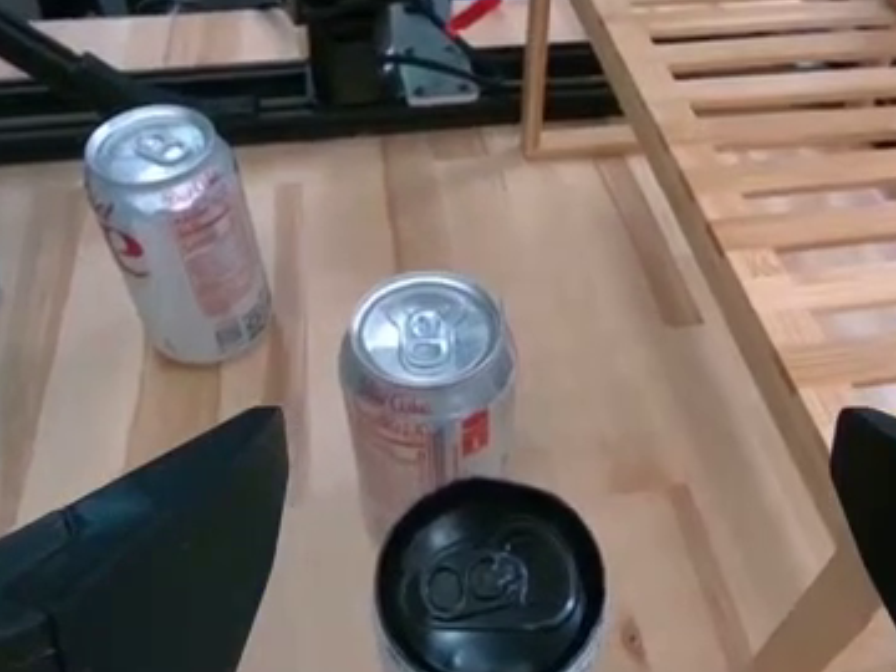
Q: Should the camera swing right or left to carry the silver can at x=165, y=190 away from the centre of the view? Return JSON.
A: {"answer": "right"}
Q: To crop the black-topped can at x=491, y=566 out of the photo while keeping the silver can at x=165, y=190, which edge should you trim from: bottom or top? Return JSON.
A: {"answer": "bottom"}
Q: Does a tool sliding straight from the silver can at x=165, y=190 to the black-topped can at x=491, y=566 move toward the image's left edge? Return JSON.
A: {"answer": "no"}
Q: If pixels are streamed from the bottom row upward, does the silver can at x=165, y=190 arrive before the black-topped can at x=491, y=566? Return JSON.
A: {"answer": "no"}
